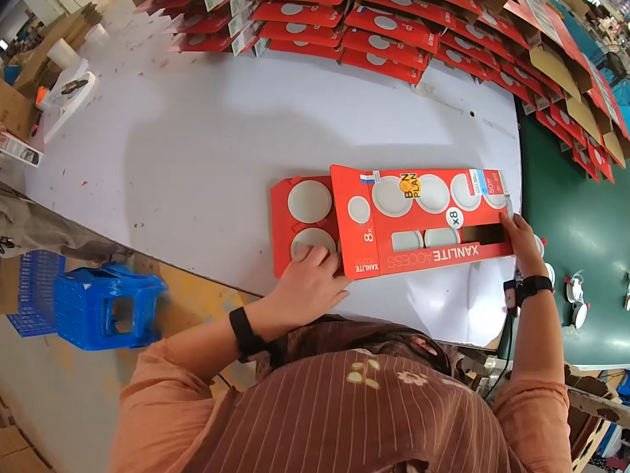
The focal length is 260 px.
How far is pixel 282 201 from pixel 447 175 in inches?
12.33

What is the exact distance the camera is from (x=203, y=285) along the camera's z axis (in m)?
1.197

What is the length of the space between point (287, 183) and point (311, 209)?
0.211ft

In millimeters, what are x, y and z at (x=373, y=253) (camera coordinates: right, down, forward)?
(93, 27, 407)

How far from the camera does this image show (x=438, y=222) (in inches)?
16.95

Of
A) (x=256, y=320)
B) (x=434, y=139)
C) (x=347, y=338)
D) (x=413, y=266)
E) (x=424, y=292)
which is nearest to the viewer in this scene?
(x=256, y=320)

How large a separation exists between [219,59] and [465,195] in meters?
0.694

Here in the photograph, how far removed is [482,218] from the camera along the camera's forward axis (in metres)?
0.432

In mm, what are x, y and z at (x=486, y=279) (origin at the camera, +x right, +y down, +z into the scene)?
(372, 90, 472)

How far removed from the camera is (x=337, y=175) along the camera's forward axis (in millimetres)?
395

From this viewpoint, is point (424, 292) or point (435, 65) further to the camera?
point (435, 65)

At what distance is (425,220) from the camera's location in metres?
0.430

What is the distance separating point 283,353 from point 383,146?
44.5 cm

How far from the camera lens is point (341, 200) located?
1.275ft

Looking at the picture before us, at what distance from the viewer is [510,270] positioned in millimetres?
473

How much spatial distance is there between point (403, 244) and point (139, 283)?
1.136 m

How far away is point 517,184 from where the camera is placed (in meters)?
0.509

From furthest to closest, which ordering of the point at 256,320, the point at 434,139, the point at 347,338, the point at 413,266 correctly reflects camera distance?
the point at 434,139, the point at 413,266, the point at 347,338, the point at 256,320

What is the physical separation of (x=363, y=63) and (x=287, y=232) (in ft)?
1.392

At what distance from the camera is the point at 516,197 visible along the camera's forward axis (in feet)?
1.653

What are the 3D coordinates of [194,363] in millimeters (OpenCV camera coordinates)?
(-158, 162, 283)

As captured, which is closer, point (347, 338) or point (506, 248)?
point (347, 338)

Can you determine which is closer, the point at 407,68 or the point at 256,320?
the point at 256,320
